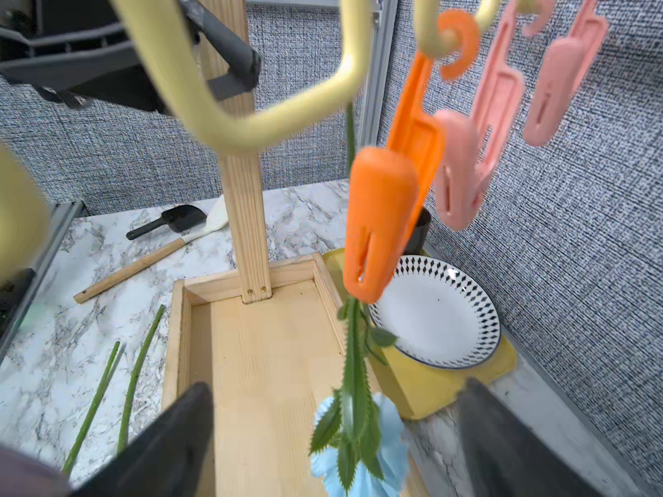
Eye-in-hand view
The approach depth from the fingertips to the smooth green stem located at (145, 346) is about 24 cm.
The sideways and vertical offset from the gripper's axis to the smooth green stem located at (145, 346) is 28 cm to the left and 22 cm down.
